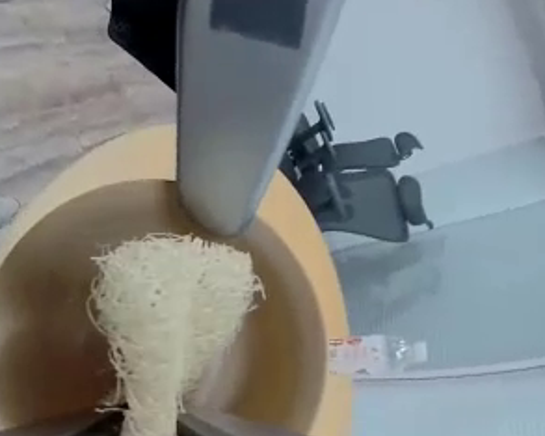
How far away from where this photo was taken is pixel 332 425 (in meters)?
0.616

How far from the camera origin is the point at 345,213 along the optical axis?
1645 mm

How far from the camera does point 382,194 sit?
172.5 cm

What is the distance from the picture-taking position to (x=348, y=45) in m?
2.460

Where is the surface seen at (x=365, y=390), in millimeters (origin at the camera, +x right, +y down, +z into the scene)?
(394, 619, 997)

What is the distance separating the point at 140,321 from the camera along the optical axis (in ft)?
0.246

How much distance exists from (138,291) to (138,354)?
21mm

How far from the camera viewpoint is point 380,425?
0.832 meters

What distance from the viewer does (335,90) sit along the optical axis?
2586 mm

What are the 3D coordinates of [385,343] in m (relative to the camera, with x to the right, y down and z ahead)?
(0.195, 0.192, 0.450)

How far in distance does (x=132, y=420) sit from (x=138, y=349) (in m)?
0.024

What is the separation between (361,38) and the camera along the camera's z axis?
2.430m

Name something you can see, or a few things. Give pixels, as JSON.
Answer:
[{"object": "bowl", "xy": [19, 338]}]
